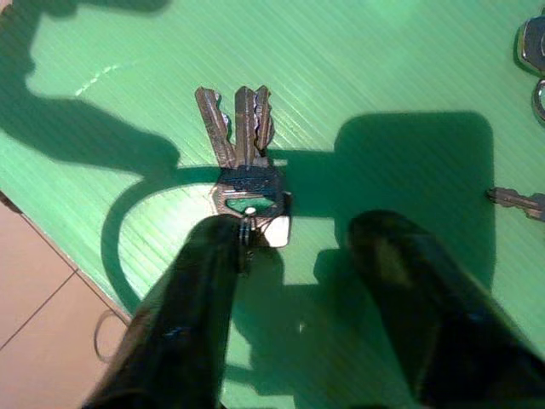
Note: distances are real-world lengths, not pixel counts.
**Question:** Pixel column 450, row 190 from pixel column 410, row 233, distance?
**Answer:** 1.4 inches

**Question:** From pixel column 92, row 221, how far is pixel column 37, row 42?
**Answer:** 2.5 inches

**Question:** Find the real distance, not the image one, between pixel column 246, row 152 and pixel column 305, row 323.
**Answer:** 2.3 inches

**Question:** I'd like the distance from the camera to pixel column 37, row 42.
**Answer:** 4.6 inches

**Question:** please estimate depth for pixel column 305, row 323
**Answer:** 4.4 inches

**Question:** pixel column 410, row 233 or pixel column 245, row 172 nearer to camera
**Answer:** pixel column 410, row 233

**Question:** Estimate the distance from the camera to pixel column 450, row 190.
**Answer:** 4.4 inches

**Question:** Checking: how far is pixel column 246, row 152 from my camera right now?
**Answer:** 4.4 inches

